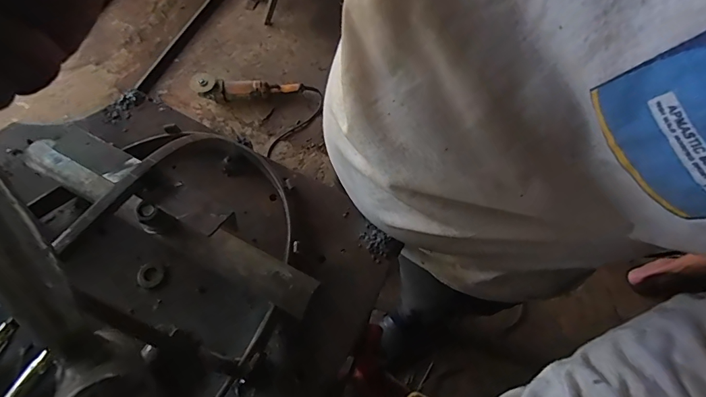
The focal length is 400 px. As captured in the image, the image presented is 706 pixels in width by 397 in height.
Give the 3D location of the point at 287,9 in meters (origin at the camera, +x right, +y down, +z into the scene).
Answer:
(-0.254, -0.738, 1.576)

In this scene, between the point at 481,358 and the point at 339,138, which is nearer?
the point at 339,138

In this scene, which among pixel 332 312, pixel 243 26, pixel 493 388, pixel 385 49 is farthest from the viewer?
pixel 243 26

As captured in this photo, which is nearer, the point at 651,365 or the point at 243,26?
the point at 651,365

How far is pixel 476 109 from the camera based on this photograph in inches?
8.49

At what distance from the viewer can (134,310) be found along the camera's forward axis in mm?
345

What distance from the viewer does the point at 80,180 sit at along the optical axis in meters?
0.346

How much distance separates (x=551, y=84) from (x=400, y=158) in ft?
0.299

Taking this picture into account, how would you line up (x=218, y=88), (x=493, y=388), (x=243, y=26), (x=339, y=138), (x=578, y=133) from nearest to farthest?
(x=578, y=133) < (x=339, y=138) < (x=493, y=388) < (x=218, y=88) < (x=243, y=26)

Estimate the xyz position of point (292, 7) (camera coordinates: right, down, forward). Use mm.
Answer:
(-237, -749, 1584)

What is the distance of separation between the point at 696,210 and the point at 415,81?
0.471ft

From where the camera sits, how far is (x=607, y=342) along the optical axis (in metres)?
0.277

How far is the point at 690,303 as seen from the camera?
260 millimetres

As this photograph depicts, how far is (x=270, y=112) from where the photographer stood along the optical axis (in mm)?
1385

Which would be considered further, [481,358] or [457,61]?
[481,358]

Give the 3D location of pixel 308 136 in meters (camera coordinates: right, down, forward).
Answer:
(-0.151, -0.214, 1.384)

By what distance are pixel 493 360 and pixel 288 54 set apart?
1232mm

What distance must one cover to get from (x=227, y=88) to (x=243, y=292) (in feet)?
3.759

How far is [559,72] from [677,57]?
0.056m

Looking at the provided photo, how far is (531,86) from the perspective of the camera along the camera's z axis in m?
0.201

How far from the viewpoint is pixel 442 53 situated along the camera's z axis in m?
0.213

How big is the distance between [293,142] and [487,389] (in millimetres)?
933

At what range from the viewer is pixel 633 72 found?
15.6 centimetres
